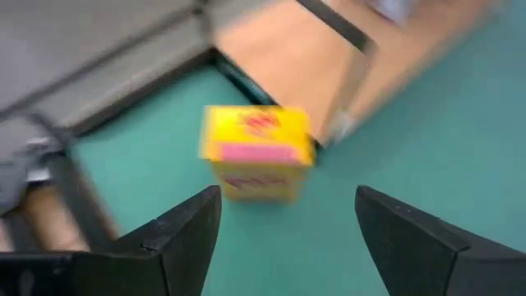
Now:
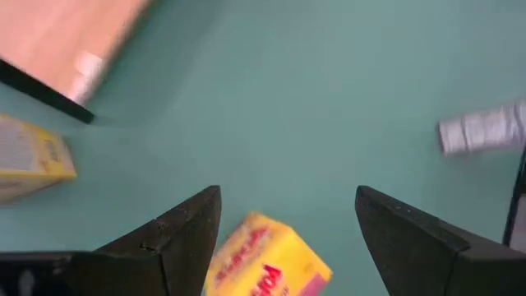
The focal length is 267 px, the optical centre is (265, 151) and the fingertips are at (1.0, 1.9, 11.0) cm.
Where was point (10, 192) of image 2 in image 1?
[255, 192]
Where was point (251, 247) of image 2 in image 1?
out of view
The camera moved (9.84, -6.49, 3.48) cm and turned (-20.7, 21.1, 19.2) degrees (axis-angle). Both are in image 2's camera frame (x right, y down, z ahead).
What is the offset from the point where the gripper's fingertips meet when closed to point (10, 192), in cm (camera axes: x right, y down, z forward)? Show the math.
In image 1: (255, 192)
Lens distortion: small
Without the rotation = (255, 192) rotated by (20.7, -21.1, -19.2) degrees = (149, 113)
Disparity in x = 149 - 10 = 139 px
Pixels from centre = 149 - 265 = -116 px
Depth = (focal length * move right - pixels from centre * move ahead) / disparity = (267 * 9.84 - (-116) * 3.48) / 139 = (2627.28 - (-403.68)) / 139 = 3030.96 / 139 = 21.8 cm
Right of the camera ~ -21.1 cm
Down from the camera ~ 3.4 cm
From the fingertips = (right, down, depth) - fingertips = (-21.1, 3.4, 21.8) - (1.0, 1.9, 11.0) = (-22.1, 1.5, 10.8) cm
Between the fingers? no
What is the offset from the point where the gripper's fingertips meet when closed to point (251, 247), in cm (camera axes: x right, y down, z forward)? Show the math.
In image 1: out of view, so can't triangulate
Depth ~ 21.0 cm
Right of the camera = (x - centre x) * depth / focal length = (251 - 265) * 21.0 / 267 = -1.1 cm
Down from the camera = (y - centre y) * depth / focal length = (247 - 151) * 21.0 / 267 = 7.6 cm
From the fingertips = (right, down, depth) - fingertips = (-1.1, 7.6, 21.0) - (1.0, 1.9, 11.0) = (-2.1, 5.7, 10.0) cm
Between the fingers? no
